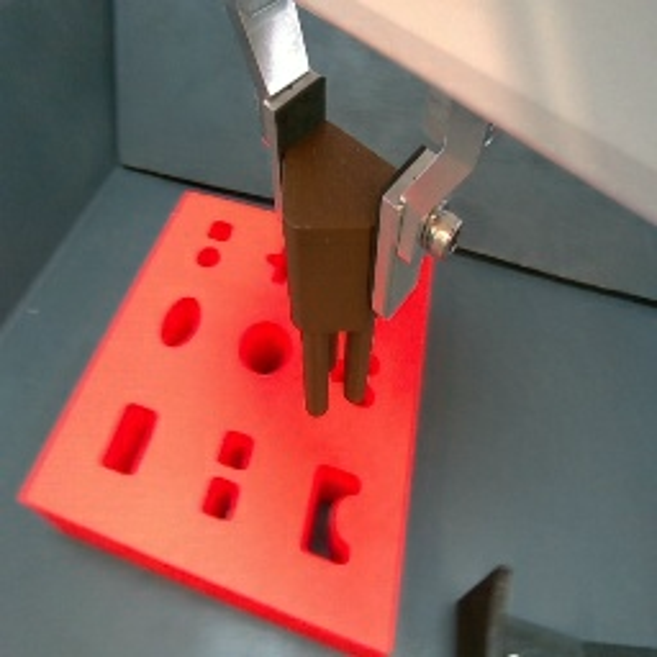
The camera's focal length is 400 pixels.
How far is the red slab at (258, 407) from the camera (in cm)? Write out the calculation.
Physical span ≈ 22.8 cm
Opposite edges: (103, 342), (408, 470)
Span in pixels = √((408 - 103)² + (470 - 342)²) = 331 px
Distance from the camera = focal length · physical span / span in pixels = 400 · 22.8 / 331 = 27.6 cm
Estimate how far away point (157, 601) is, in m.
0.263
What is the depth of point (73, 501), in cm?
24.1
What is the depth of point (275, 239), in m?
0.346
